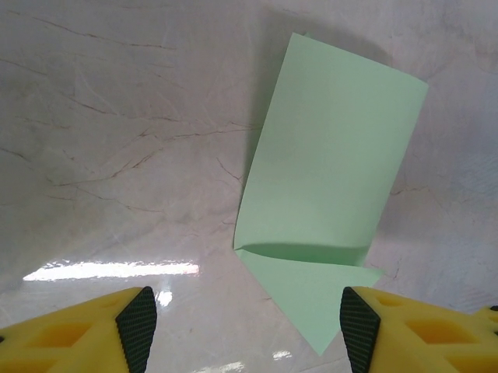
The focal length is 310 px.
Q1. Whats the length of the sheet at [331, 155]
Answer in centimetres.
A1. 16.3 cm

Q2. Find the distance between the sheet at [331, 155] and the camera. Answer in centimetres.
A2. 17.2 cm

